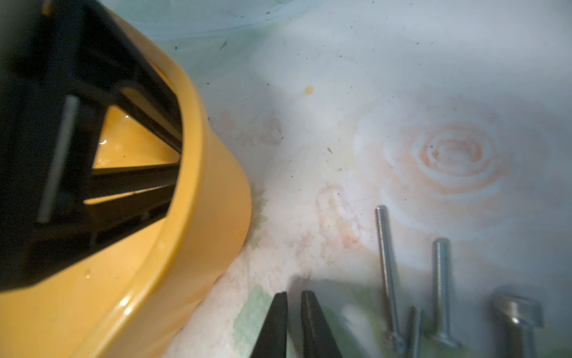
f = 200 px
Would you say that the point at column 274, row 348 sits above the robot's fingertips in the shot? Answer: No.
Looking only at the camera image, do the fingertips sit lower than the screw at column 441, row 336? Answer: No.
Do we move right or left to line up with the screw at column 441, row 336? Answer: Right.
